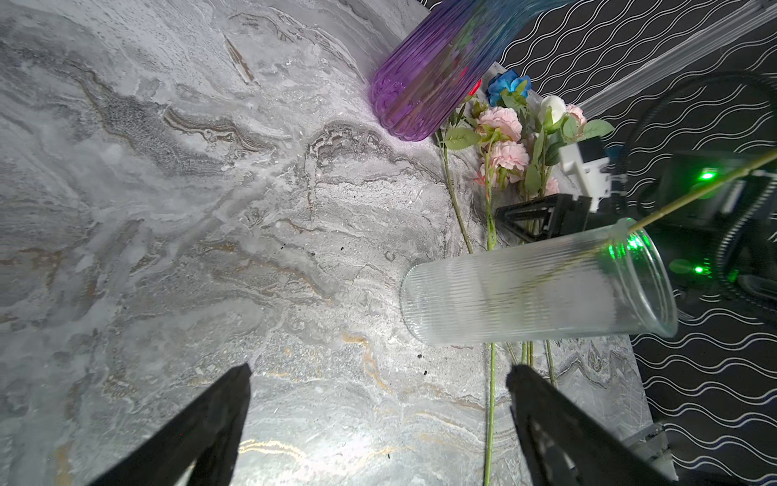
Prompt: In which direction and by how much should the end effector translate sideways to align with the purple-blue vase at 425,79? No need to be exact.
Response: Measured sideways from the fingers, the position of the purple-blue vase at 425,79 is 5 cm right.

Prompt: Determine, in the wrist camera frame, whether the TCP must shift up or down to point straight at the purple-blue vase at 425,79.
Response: In the camera picture, the jaws need to travel toward the purple-blue vase at 425,79 by going up.

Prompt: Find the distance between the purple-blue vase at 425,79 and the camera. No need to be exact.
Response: From the viewpoint of this photo, the purple-blue vase at 425,79 is 30 cm away.

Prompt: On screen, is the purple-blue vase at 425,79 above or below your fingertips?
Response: In the picture, the purple-blue vase at 425,79 is above the fingertips.

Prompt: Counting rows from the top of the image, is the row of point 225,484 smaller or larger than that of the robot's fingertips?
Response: The row number is larger for point 225,484.

